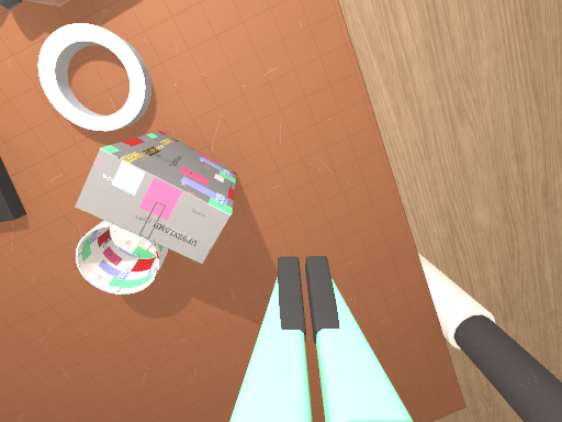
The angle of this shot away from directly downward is 21 deg.
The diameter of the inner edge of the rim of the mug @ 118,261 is 8.6 cm.
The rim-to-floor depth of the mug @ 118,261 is 8.0 cm.
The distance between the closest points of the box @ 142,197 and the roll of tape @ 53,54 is 2.6 cm.
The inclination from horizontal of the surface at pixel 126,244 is 0 deg.
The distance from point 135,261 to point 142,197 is 22.3 cm.
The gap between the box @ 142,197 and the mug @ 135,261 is 1.3 cm.
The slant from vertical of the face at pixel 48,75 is 89 deg.
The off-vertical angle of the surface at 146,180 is 89 deg.
